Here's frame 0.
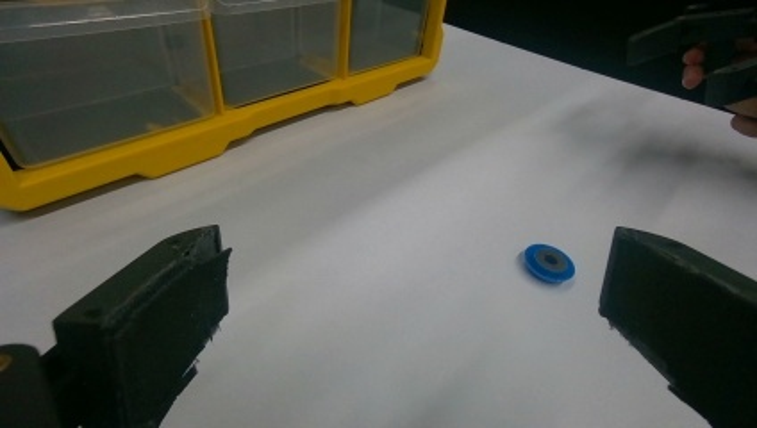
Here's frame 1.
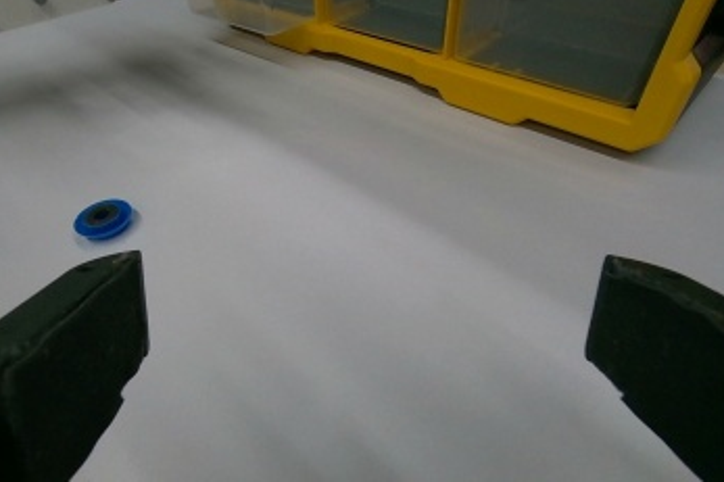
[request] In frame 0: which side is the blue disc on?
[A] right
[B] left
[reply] [A]
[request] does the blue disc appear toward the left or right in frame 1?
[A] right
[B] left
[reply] [B]
